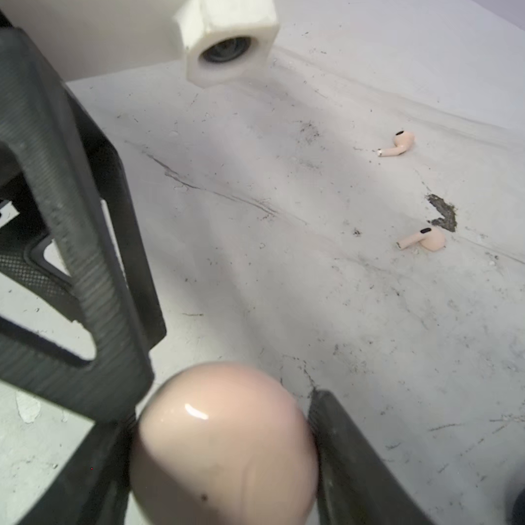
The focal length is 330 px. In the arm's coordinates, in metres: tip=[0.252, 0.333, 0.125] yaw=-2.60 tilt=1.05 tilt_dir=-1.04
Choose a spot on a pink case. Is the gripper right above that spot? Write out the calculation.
Pink case: pixel (223, 445)
Where the gripper would land: (220, 412)
Gap right in the image ≈ 0.000 m
Gap up in the image ≈ -0.008 m
Image right, in the arm's axes = (cos(yaw), sin(yaw)) = (cos(-2.60), sin(-2.60)) = (-0.857, -0.516)
Image up, in the arm's axes = (-sin(yaw), cos(yaw)) = (0.516, -0.857)
Move = gap right × image right + gap up × image up = 0.000 × (-0.857, -0.516) + (-0.008) × (0.516, -0.857) = (-0.004, 0.007) m
Goal = tip + move = (0.252, 0.333) + (-0.004, 0.007) = (0.248, 0.340) m
Length of the move = √((-0.004)² + 0.007²) = 0.008 m
Lined up (within 0.02 m)? 0.008 < 0.02, so yes
